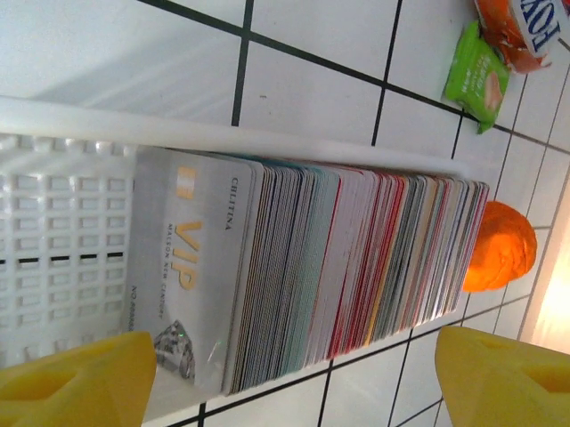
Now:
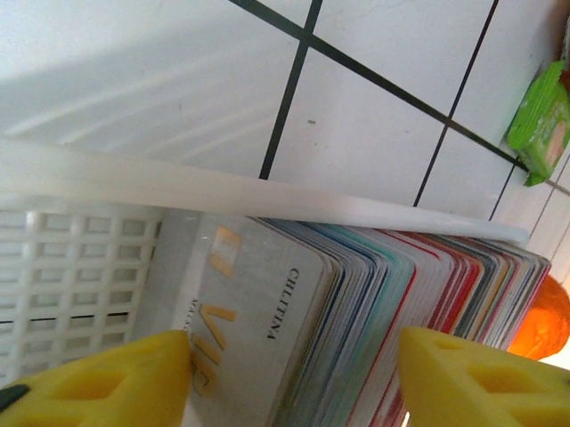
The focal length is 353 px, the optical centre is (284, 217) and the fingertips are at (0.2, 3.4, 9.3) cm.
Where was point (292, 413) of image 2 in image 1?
[261, 280]
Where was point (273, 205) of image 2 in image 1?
[223, 140]
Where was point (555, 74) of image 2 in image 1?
[473, 31]
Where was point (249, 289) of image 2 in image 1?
[207, 202]
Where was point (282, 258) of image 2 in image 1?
[225, 173]
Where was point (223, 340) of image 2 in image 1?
[197, 244]
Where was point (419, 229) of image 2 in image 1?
[359, 161]
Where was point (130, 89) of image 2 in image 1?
[125, 86]
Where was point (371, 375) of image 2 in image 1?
[325, 262]
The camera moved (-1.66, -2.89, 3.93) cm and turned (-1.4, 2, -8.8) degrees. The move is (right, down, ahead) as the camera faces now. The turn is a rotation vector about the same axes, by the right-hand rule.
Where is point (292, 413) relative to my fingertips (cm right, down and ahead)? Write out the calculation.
In image 1: (261, 280)
Lens distortion: small
Corrected for the turn = (261, 280) rotated by (1.4, -2, 8.8) degrees = (240, 266)
Disparity in y = 266 - 413 = -147 px
Pixels from centre = 266 - 217 = 49 px
Depth = (focal length * move down - pixels from centre * move ahead) / disparity = (353 * (-2.89) - 49 * 3.93) / (-147) = (-1020.17 - 192.57) / (-147) = -1212.74 / (-147) = 8.2 cm
Right of the camera = (x - centre x) * depth / focal length = (292 - 284) * 8.2 / 353 = 0.2 cm
Down from the camera = (y - centre y) * depth / focal length = (413 - 217) * 8.2 / 353 = 4.6 cm
From the fingertips = (right, down, depth) - fingertips = (0.2, 4.6, 8.2) - (0.2, 3.4, 9.3) = (0.0, 1.2, -1.1) cm
If I closed now, would that point be between the fingertips? yes
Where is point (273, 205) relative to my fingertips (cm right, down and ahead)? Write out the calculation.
In image 1: (223, 140)
Lens distortion: small
Corrected for the turn = (223, 140) rotated by (1.4, -2, 8.8) degrees = (223, 121)
Disparity in y = 121 - 205 = -84 px
Pixels from centre = 121 - 217 = -96 px
Depth = (focal length * move down - pixels from centre * move ahead) / disparity = (353 * (-2.89) - (-96) * 3.93) / (-84) = (-1020.17 - (-377.28)) / (-84) = -642.89 / (-84) = 7.7 cm
Right of the camera = (x - centre x) * depth / focal length = (273 - 284) * 7.7 / 353 = -0.2 cm
Down from the camera = (y - centre y) * depth / focal length = (205 - 217) * 7.7 / 353 = -0.3 cm
From the fingertips = (right, down, depth) - fingertips = (-0.2, -0.3, 7.7) - (0.2, 3.4, 9.3) = (-0.4, -3.7, -1.6) cm
If I closed now, would that point be between the fingertips? no
